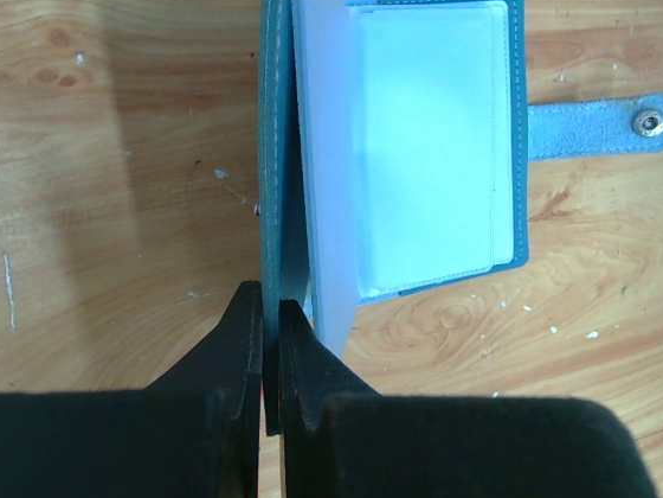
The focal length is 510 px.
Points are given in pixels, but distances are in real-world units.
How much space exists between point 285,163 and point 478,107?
0.104 m

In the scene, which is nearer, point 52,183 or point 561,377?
point 52,183

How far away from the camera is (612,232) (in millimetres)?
244

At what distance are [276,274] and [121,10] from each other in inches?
3.56

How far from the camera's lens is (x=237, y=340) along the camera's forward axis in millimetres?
105

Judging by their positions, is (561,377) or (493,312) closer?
(493,312)

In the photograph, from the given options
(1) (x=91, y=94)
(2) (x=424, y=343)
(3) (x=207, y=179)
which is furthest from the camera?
(2) (x=424, y=343)

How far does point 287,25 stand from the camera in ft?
0.314

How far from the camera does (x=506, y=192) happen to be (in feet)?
0.642

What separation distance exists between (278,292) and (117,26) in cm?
9.0

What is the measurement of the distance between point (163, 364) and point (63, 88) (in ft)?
0.295

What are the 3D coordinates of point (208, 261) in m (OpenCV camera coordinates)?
(-0.040, 0.004, 0.163)

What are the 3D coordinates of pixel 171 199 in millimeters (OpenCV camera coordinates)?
(-50, -15, 154)

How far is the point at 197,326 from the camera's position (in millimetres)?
166

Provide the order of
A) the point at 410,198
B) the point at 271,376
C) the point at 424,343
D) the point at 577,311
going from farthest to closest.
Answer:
the point at 577,311 > the point at 424,343 > the point at 410,198 > the point at 271,376

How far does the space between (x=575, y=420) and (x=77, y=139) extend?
0.142 metres

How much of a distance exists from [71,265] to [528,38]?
7.16 inches

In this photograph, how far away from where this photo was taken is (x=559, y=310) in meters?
0.240

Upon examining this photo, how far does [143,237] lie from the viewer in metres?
0.152

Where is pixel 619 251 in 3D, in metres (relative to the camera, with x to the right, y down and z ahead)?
(0.132, 0.001, 0.249)

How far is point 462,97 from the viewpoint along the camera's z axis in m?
0.179

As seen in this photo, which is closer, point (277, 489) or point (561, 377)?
point (277, 489)

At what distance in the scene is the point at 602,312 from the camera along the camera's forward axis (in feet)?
0.829
